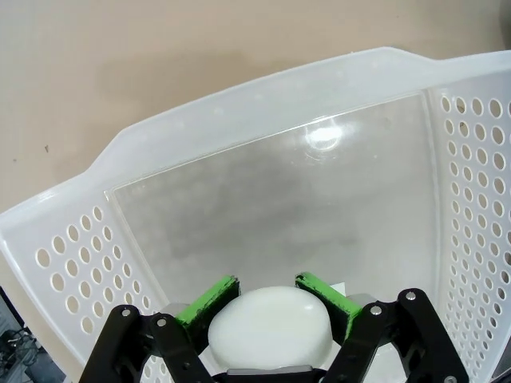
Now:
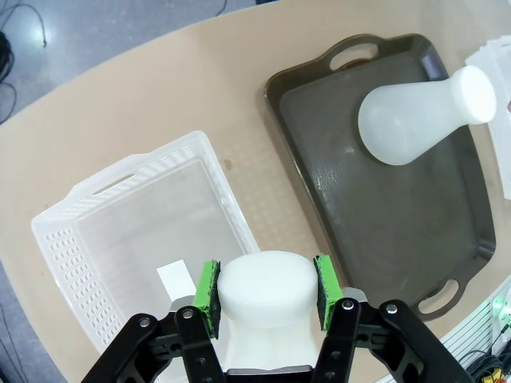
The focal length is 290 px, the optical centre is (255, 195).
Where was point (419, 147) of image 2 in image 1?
out of view
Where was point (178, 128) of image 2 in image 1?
[389, 14]
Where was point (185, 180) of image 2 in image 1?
[392, 130]
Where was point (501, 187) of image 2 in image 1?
out of view
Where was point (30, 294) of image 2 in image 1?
[28, 299]
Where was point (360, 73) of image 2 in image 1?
out of view
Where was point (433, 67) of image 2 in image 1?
out of view
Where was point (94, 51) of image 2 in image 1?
out of view
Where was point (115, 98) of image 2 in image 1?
out of view
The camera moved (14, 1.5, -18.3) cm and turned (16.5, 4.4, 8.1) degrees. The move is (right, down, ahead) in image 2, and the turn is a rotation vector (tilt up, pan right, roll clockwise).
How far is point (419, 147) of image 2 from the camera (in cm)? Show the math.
In image 1: out of view, so can't triangulate
Estimated depth ≈ 28.3 cm
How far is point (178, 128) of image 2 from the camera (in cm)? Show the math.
In image 1: (389, 14)
Lens distortion: too large to triangulate
Estimated depth ≈ 33.1 cm
